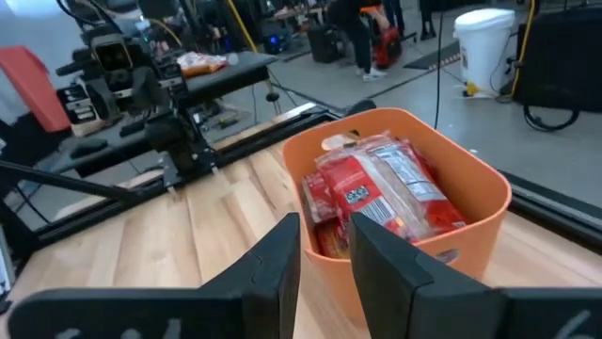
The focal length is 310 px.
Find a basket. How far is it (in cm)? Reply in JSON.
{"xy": [475, 187], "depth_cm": 29.0}
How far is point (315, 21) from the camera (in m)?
3.953
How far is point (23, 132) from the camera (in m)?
3.275
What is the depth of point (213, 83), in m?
0.952
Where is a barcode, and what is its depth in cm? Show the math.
Position in the image: (377, 210)
Opposite edges: (369, 203), (385, 223)
Size in the image = sqrt((385 - 369)**2 + (223 - 203)**2) = 26 px
Physical size ~ 2.6 cm
Depth = focal length * physical size / size in the image = 310 * 2.6 / 26 = 31.0 cm
